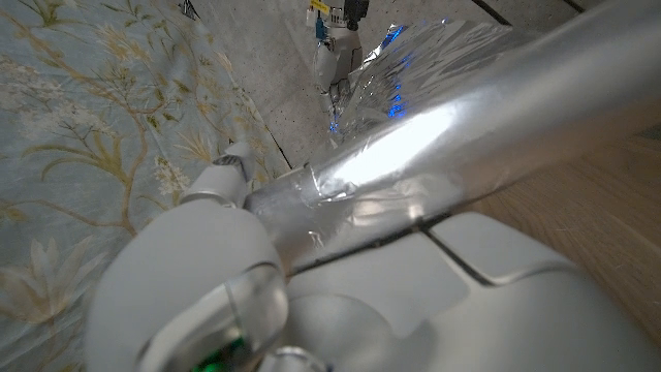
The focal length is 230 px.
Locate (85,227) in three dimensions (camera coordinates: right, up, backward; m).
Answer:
(-0.374, -0.052, -0.358)

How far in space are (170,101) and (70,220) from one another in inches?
13.83

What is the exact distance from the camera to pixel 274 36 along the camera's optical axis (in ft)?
3.115

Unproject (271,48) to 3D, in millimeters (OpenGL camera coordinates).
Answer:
(-227, 552, -961)

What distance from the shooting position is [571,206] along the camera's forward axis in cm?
27.4

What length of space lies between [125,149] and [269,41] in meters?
0.730

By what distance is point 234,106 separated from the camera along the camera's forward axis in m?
0.819

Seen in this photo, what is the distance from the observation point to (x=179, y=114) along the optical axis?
0.596m

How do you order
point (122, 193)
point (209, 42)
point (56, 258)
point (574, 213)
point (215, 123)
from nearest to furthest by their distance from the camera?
point (574, 213) → point (56, 258) → point (122, 193) → point (215, 123) → point (209, 42)

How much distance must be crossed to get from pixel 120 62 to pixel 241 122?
0.343 m

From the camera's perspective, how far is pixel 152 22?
655 millimetres

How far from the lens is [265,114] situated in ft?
3.318

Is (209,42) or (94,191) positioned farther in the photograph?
(209,42)

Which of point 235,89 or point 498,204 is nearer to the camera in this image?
point 498,204

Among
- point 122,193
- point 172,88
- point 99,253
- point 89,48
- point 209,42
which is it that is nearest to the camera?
point 99,253

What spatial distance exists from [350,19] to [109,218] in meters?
0.499

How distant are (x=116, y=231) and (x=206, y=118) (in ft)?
1.277

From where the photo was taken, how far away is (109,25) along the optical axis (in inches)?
20.93

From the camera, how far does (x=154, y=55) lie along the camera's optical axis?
1.983 feet

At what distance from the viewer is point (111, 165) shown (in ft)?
1.363

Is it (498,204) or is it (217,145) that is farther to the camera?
(217,145)

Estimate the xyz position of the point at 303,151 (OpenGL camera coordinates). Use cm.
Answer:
(-9.7, 16.1, -100.3)

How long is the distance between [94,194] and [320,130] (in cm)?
73.5
